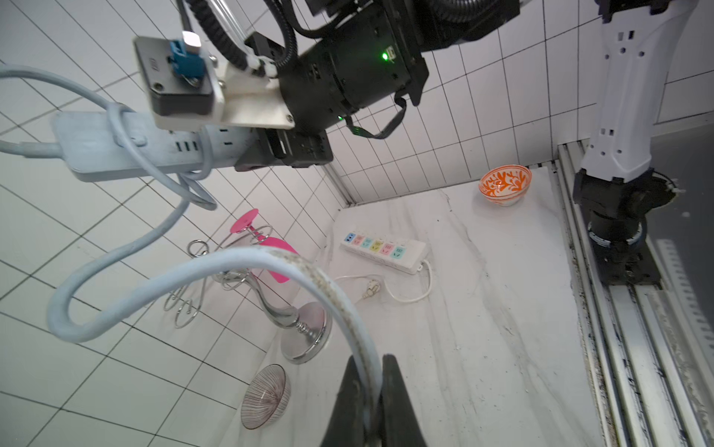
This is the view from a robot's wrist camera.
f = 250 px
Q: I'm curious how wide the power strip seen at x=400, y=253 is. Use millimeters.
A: About 75 millimeters
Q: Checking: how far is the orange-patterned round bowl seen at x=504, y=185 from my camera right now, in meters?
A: About 0.629 meters
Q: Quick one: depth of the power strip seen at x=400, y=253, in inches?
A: About 24.7 inches
